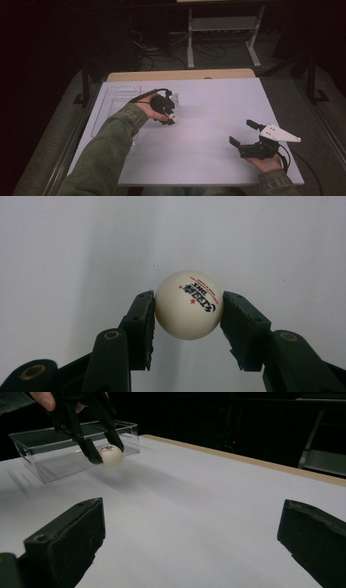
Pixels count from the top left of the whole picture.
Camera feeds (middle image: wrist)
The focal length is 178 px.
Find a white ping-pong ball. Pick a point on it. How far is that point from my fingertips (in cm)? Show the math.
Where the fingertips would meet: pixel (188, 305), depth ≈ 11.4 cm
White ping-pong ball: pixel (188, 304), depth ≈ 7.9 cm
Ahead = object depth - fingertip depth = 7.9 - 11.4 = -3.5 cm
Right of the fingertips ≈ -0.3 cm
Down from the fingertips ≈ -0.3 cm
Total distance = √(ahead² + right² + down²) = √((-3.5)² + (-0.3)² + (-0.3)²) = 3.5 cm
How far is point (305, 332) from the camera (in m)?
0.169
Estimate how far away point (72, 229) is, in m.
0.206
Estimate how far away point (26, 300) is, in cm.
21.0
